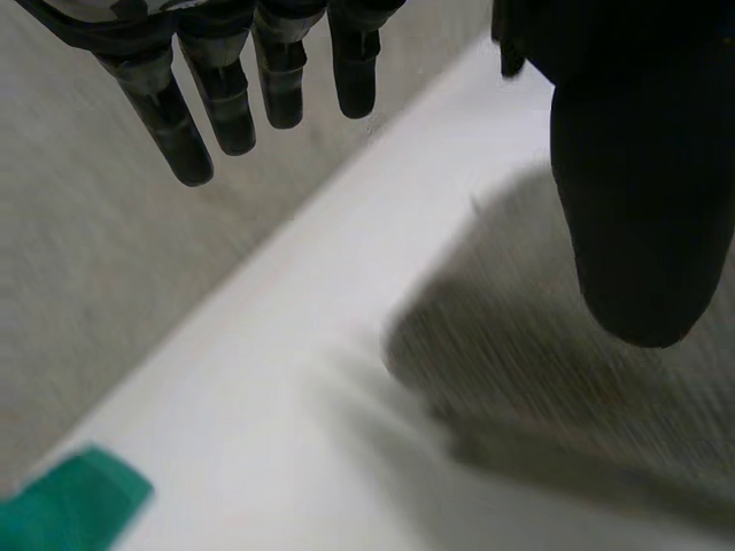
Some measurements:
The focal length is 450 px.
How much deeper does point (327, 246) sit in the image than point (257, 480) (cm)?
=> Just about 22.6 cm.
Point (449, 109) or point (318, 359), farther from camera?
=> I think point (449, 109).
If I'm looking through this camera, how far away is point (18, 363) (cm)?
=> The camera is 57.0 cm from point (18, 363).
camera distance: point (275, 460) less than point (414, 46)? (Y/N)
=> Y
what's the real distance point (414, 46) to point (257, 480)
Measure in cm.
=> Estimated: 75.2 cm.
In the actual world, point (327, 246) is how far from point (18, 363) (cm)?
=> About 42.8 cm apart.
